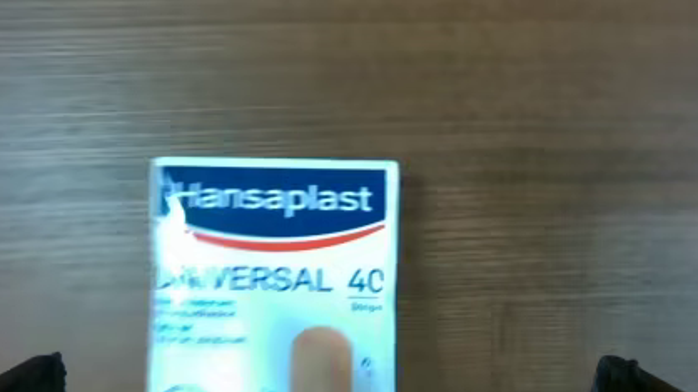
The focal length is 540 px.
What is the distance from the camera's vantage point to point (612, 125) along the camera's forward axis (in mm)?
221

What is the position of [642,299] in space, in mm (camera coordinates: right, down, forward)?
(117, 41, 219)

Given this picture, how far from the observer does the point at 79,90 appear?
0.21 metres

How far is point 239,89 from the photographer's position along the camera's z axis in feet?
0.70

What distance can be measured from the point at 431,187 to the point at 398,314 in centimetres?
5.1

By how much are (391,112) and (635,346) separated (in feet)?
0.44

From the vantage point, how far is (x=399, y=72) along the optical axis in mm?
216

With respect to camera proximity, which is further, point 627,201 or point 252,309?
point 627,201

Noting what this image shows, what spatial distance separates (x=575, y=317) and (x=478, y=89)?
9.8 cm

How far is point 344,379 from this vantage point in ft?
0.56

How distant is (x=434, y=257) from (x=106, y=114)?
14.1 cm

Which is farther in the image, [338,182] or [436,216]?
[436,216]

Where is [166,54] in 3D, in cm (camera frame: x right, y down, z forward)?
(-7.2, -5.6, 21.1)

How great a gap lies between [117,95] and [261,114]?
57 millimetres

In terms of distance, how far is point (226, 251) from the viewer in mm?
171

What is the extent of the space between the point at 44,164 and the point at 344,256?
0.13 metres

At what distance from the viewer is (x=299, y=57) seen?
21.4 centimetres

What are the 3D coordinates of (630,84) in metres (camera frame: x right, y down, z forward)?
(0.114, -0.045, 0.222)

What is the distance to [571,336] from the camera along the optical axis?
0.710ft

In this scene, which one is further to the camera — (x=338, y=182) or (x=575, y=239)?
(x=575, y=239)

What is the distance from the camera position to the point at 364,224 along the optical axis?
0.571ft
